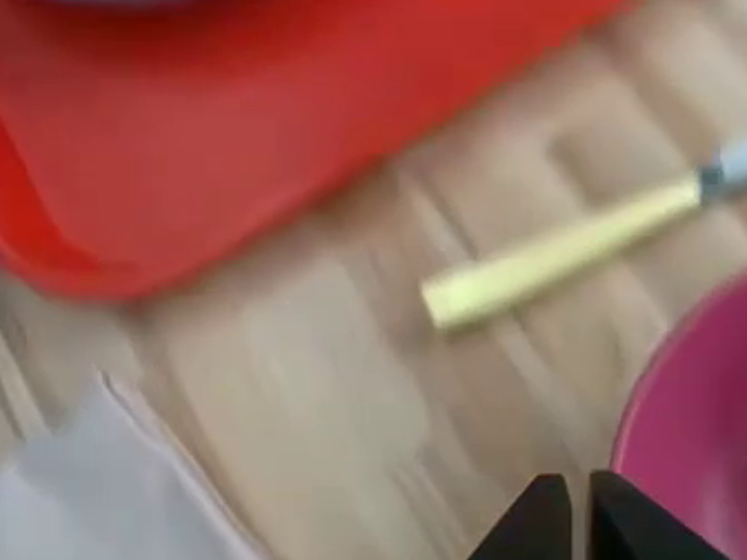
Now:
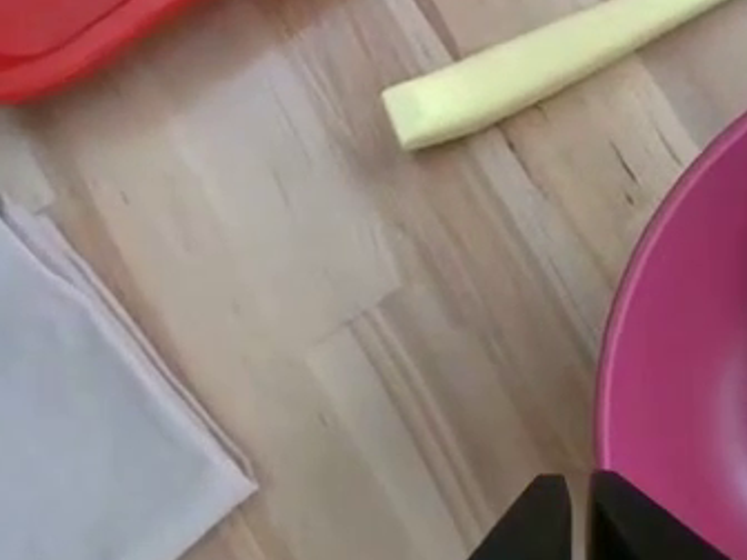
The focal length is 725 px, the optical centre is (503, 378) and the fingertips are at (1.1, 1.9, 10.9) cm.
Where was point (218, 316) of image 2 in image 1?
[279, 468]
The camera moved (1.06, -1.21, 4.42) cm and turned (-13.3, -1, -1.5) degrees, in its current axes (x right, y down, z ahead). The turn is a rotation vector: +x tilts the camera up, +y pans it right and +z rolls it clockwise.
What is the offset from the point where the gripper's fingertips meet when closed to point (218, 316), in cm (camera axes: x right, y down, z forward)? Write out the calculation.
Same point in image 1: (279, 468)
Lens distortion: small
With the camera's turn undone = (279, 468) rotated by (13.3, 1, 1.5) degrees = (293, 293)
Disparity in x = 293 - 218 = 75 px
Pixels from centre = 293 - 503 = -210 px
Depth = (focal length * move right - pixels from centre * move ahead) / disparity = (725 * 1.06 - (-210) * 4.42) / 75 = (768.5 - (-928.2)) / 75 = 1696.7 / 75 = 22.6 cm
Right of the camera = (x - centre x) * depth / focal length = (218 - 503) * 22.6 / 725 = -8.9 cm
Down from the camera = (y - centre y) * depth / focal length = (316 - 378) * 22.6 / 725 = -1.9 cm
From the fingertips = (right, down, depth) - fingertips = (-8.9, -1.9, 22.6) - (1.1, 1.9, 10.9) = (-10.0, -3.8, 11.7) cm
Between the fingers? no
